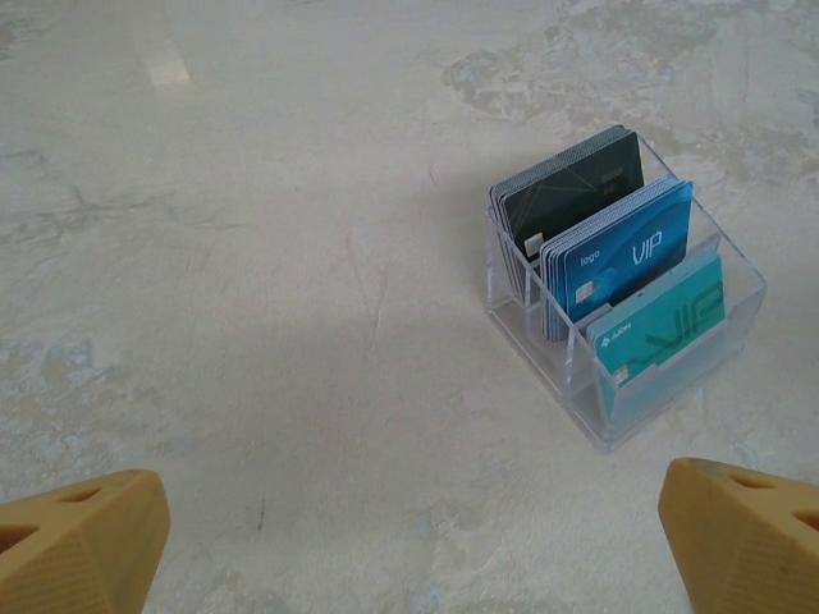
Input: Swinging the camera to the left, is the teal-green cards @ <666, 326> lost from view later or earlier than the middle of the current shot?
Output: earlier
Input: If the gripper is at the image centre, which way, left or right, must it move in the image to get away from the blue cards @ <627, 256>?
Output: left
